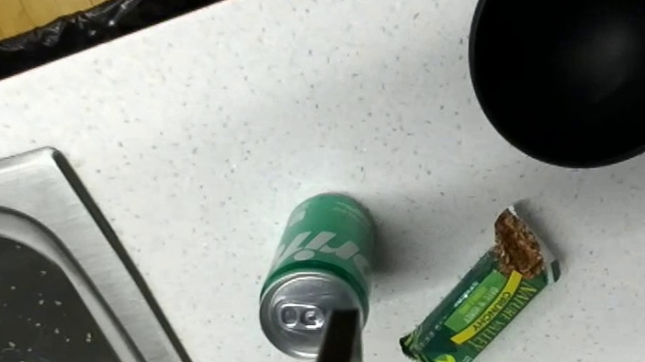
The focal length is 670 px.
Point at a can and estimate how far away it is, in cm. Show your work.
Location: (318, 277)
Edges: (270, 271), (369, 280)
Span in pixels = sqrt((369 - 270)**2 + (280 - 271)**2) = 99 px
Physical span ~ 5.2 cm
Depth = focal length * physical span / span in pixels = 670 * 5.2 / 99 = 35.2 cm
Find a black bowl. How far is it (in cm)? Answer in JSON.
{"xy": [595, 27], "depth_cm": 37.1}
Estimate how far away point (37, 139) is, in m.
0.402
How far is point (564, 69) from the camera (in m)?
0.381
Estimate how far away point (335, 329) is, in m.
0.144
